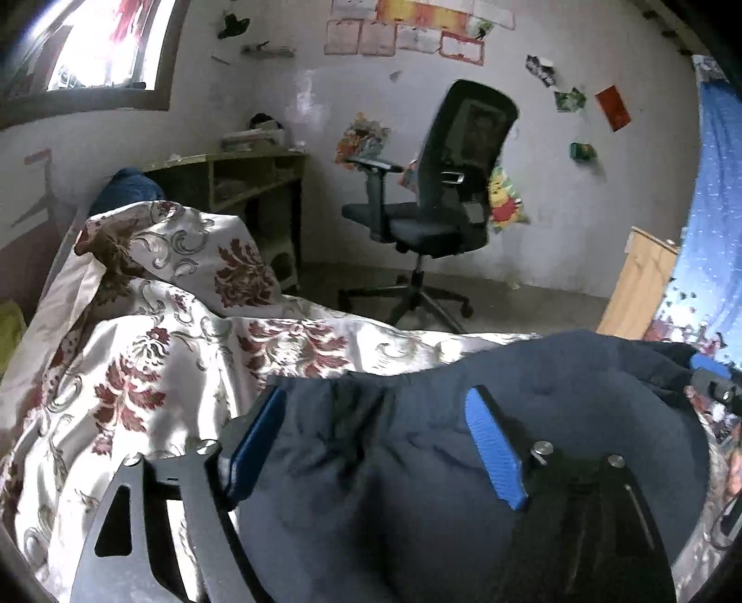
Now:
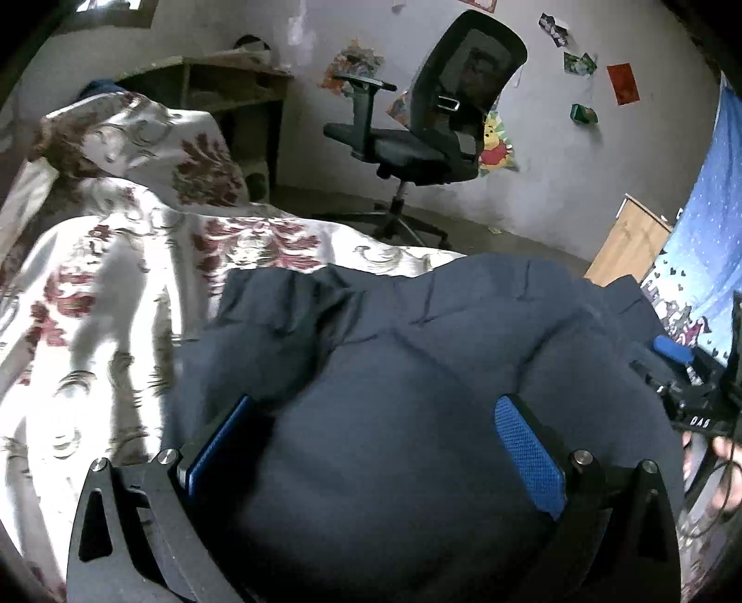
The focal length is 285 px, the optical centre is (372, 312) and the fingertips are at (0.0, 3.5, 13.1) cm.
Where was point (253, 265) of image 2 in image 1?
[293, 366]
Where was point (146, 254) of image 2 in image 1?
[202, 355]
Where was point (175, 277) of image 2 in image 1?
[229, 378]
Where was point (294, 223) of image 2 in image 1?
[324, 325]
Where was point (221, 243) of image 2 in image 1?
[264, 345]
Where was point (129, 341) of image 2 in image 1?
[198, 428]
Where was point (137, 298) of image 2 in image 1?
[199, 393]
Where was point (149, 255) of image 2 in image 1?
[204, 356]
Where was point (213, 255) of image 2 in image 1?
[258, 355]
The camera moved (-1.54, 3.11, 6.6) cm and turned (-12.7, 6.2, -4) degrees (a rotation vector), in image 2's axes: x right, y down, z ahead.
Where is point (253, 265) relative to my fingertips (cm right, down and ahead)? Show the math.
Match in image 1: (293, 366)
Lens distortion: too large to triangulate
Depth by eye ~ 27.9 cm
Right of the camera ~ -12.6 cm
Down from the camera ~ -5.1 cm
From the fingertips = (right, down, depth) - fingertips = (-12.6, -5.1, 27.9) - (0.0, 3.5, 13.1) = (-12.6, -8.6, 14.8) cm
Between the fingers? no
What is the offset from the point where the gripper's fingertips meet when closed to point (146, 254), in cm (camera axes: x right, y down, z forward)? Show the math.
Match in image 1: (202, 355)
Lens distortion: too large to triangulate
Depth by eye ~ 21.5 cm
Right of the camera ~ -22.7 cm
Down from the camera ~ -5.8 cm
From the fingertips = (right, down, depth) - fingertips = (-22.7, -5.8, 21.5) - (0.0, 3.5, 13.1) = (-22.7, -9.3, 8.4) cm
Between the fingers? no
